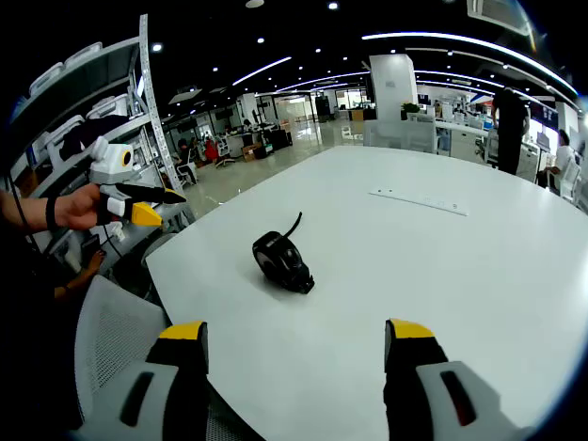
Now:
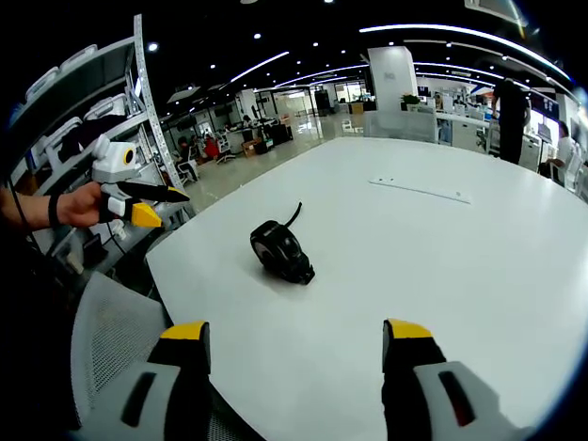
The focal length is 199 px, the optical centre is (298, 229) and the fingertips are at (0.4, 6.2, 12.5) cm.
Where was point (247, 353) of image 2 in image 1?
[248, 357]
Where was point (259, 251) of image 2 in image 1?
[260, 261]
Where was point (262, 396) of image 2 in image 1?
[262, 398]
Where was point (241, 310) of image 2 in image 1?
[242, 316]
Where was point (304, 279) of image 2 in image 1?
[304, 288]
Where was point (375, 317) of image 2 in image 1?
[376, 323]
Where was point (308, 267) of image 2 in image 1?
[308, 277]
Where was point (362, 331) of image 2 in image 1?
[361, 337]
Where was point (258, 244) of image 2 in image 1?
[260, 254]
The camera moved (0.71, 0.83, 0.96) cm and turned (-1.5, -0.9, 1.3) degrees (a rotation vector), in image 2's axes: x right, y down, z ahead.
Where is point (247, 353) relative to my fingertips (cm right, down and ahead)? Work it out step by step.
In image 1: (248, 357)
Lens distortion: too large to triangulate
Estimated depth ≈ 22.0 cm
Right of the camera ≈ -6.7 cm
Down from the camera ≈ 16.4 cm
Offset = (right, down, depth) − fingertips = (-6.7, 16.4, 22.0) − (0.4, 6.2, 12.5) = (-7.1, 10.2, 9.5) cm
If I closed now, would that point be between the fingertips? no
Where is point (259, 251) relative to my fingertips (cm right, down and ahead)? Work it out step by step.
In image 1: (260, 261)
Lens distortion: small
Without the rotation = (260, 261) rotated by (1.5, 0.9, -1.3) degrees = (264, 256)
Parallax in x = 264 − 259 = 5 px, too small to triangulate
Estimated depth ≈ 31.3 cm
Right of the camera ≈ -6.3 cm
Down from the camera ≈ 3.6 cm
Offset = (right, down, depth) − fingertips = (-6.3, 3.6, 31.3) − (0.4, 6.2, 12.5) = (-6.7, -2.6, 18.8) cm
If I closed now, would that point be between the fingertips? no
